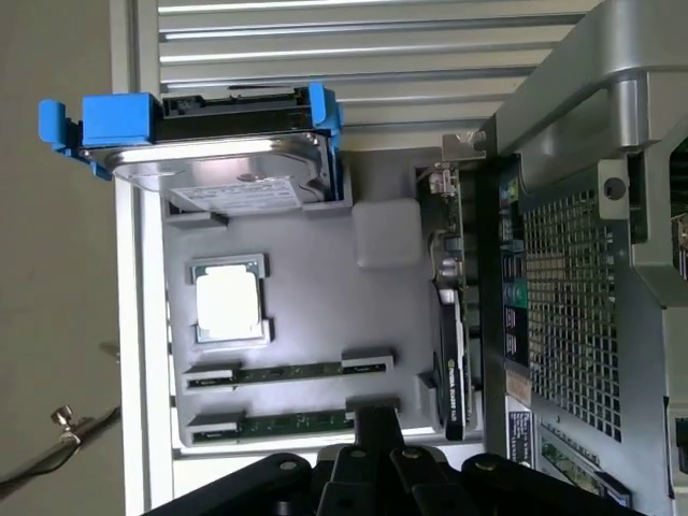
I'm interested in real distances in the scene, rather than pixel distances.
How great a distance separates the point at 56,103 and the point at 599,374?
25.2cm

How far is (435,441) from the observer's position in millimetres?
313

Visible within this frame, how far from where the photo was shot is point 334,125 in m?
0.166

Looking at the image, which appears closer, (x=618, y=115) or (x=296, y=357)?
(x=618, y=115)

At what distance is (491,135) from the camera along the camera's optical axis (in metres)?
0.280

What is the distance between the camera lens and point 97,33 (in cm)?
123.2

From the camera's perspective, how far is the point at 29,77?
123.9 cm

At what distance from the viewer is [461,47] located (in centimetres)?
33.0

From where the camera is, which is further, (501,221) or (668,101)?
(501,221)

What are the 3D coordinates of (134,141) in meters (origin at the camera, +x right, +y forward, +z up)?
(-0.080, 0.162, 0.047)

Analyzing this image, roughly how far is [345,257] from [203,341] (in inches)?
4.67

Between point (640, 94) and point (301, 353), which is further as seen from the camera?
point (301, 353)

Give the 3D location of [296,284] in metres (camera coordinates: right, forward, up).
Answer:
(-0.035, 0.312, -0.016)

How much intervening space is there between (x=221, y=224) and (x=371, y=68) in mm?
168

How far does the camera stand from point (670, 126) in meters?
0.157

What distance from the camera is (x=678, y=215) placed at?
0.301 metres

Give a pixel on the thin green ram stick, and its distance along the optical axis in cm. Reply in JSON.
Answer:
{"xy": [284, 423], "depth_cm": 29.9}

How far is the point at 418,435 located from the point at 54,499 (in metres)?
1.341
